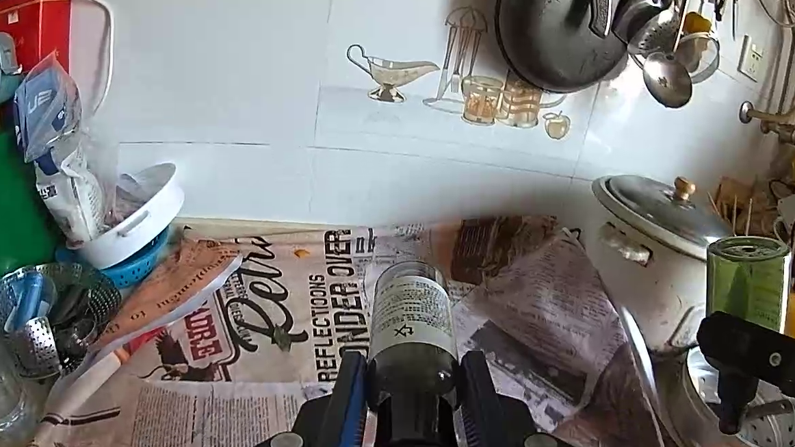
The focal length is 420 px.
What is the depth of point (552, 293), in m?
0.54
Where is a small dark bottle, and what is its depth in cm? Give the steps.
Position in the image: (412, 344)
Opposite edges: (368, 376), (457, 374)
Size in pixels = sqrt((457 - 368)^2 + (376 - 374)^2) = 89 px
Actual size ≈ 2.4 cm
Depth = focal length * actual size / size in pixels = 420 * 2.4 / 89 = 11.3 cm
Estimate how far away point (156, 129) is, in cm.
51.0
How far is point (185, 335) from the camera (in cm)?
44.3
